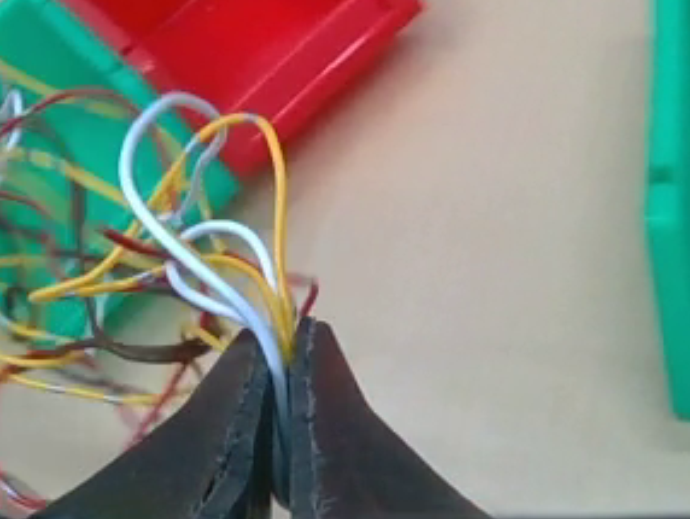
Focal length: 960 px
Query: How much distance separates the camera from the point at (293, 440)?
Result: Approx. 9.9 centimeters.
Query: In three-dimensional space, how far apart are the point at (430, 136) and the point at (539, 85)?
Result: Approx. 5.3 centimeters.
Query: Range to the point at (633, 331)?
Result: Approx. 34.6 centimeters.
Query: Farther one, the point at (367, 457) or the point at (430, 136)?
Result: The point at (430, 136).
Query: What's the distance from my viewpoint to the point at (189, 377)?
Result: Approx. 42.1 centimeters.
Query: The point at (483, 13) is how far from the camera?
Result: Approx. 45.6 centimeters.
